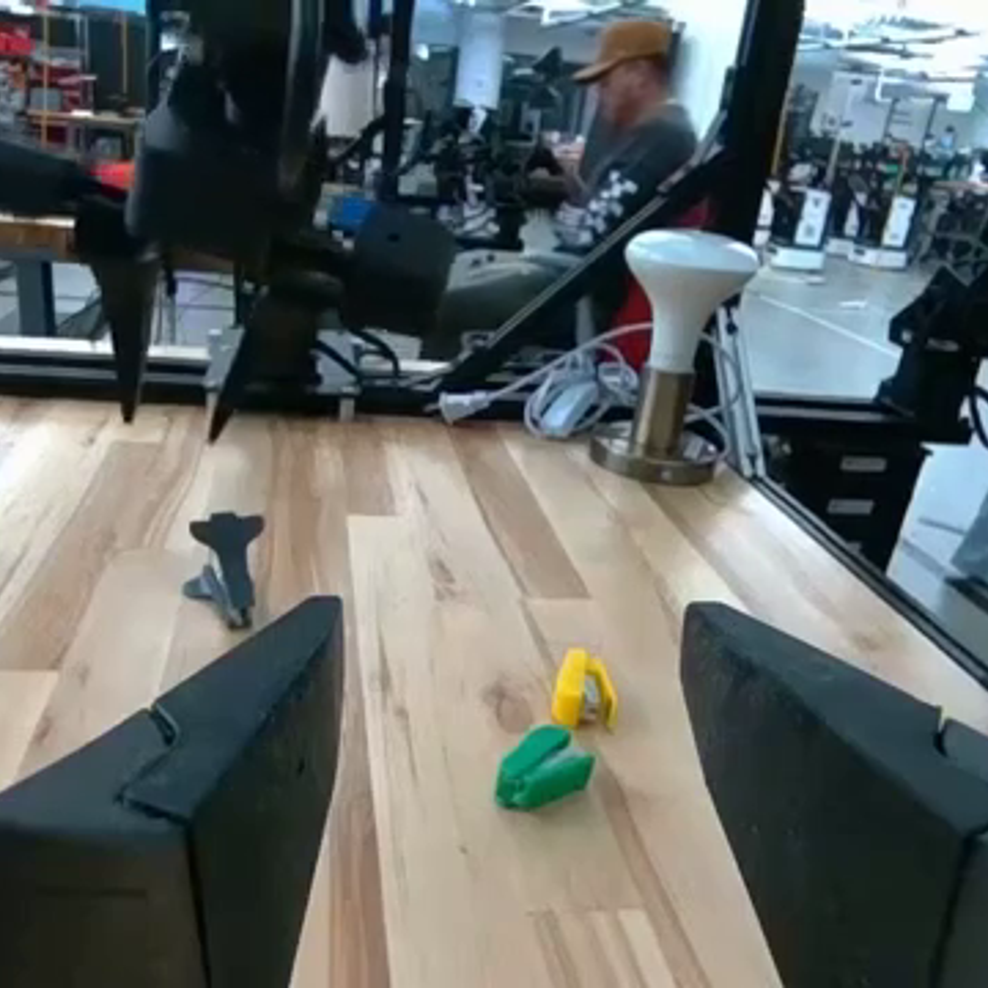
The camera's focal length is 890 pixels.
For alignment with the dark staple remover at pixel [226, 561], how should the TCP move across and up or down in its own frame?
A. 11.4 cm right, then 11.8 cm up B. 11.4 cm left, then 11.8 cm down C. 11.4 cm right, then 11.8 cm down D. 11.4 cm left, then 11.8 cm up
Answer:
B. 11.4 cm left, then 11.8 cm down
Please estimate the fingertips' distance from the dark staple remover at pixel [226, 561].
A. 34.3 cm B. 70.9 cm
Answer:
A. 34.3 cm
